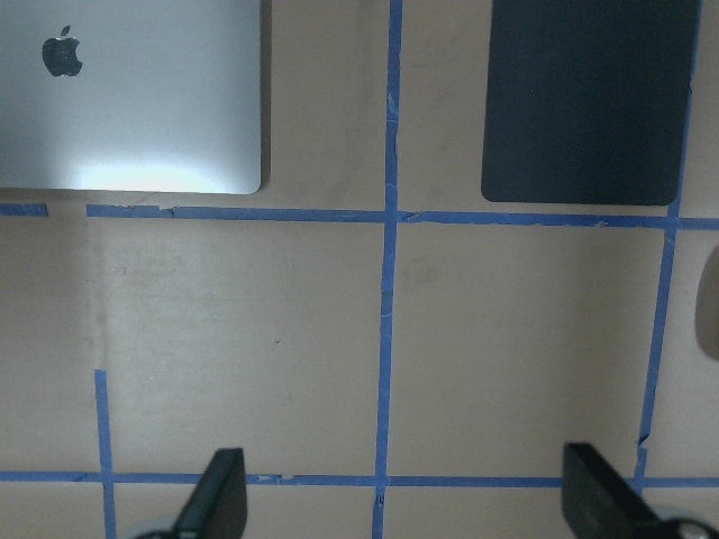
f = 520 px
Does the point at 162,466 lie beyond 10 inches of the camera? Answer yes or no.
Yes
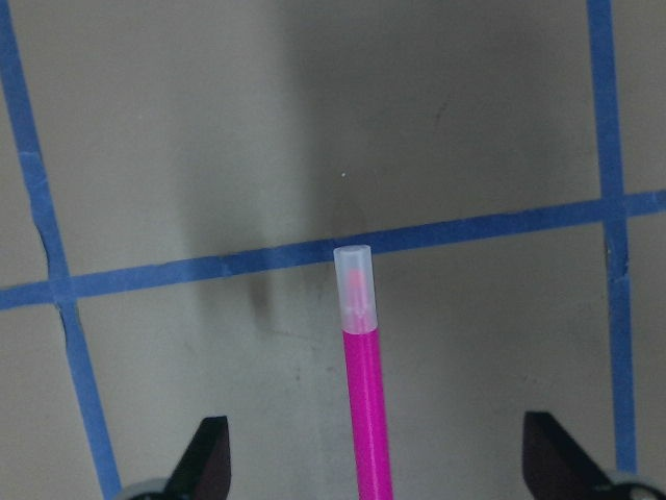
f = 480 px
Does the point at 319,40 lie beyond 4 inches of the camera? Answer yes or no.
Yes
